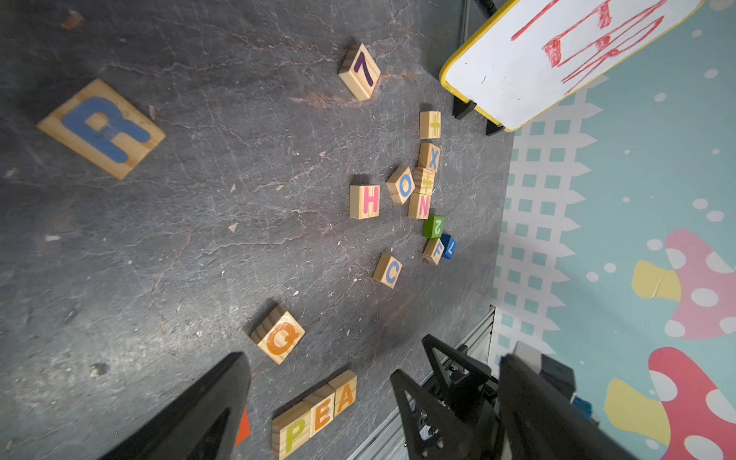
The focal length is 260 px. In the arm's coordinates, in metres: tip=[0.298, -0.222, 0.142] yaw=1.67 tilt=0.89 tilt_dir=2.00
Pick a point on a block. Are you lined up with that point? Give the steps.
Block: pixel (96, 123)
Going straight down, the gripper lands at: (230, 275)
Offset right in the image ~ -0.052 m
Offset up in the image ~ 0.087 m
Image right, in the arm's axes = (cos(yaw), sin(yaw)) = (cos(1.67), sin(1.67)) = (-0.099, 0.995)
Image up, in the arm's axes = (-sin(yaw), cos(yaw)) = (-0.995, -0.099)
Move = offset right * image right + offset up * image up = -0.052 * (-0.099, 0.995) + 0.087 * (-0.995, -0.099) = (-0.081, -0.060) m
New position = tip + move = (0.298, -0.222) + (-0.081, -0.060) = (0.217, -0.282) m
Length of the move = sqrt((-0.081)**2 + (-0.060)**2) = 0.101 m
Lined up (within 0.02 m)? 0.101 >= 0.02, so no
